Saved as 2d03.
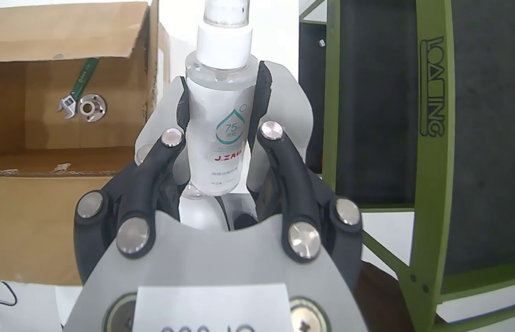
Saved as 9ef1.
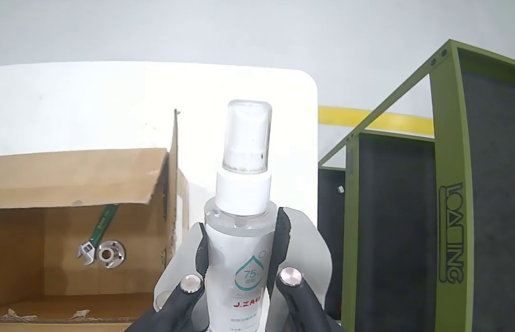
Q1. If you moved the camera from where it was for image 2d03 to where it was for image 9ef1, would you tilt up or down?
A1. Up.

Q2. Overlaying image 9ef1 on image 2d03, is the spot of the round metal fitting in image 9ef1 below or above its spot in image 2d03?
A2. Below.

